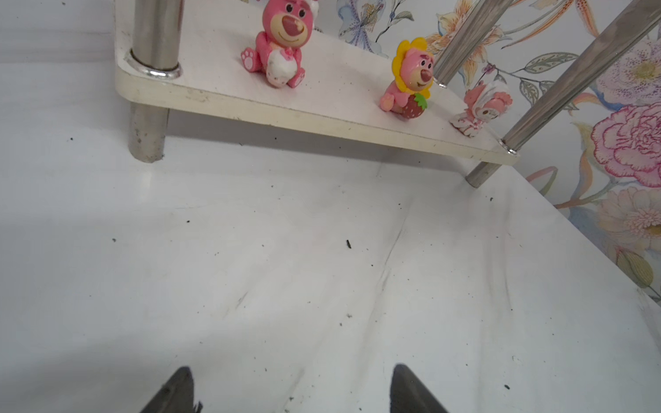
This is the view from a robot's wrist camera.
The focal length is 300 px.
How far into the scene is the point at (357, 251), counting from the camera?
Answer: 25.7 centimetres.
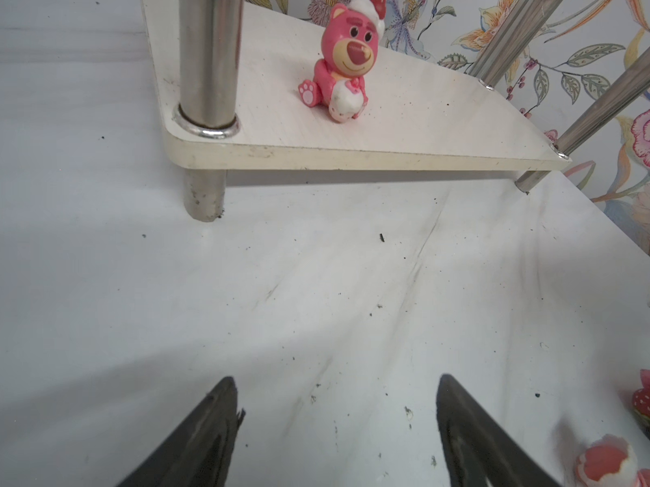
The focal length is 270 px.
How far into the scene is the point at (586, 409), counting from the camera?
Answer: 20.9 centimetres.
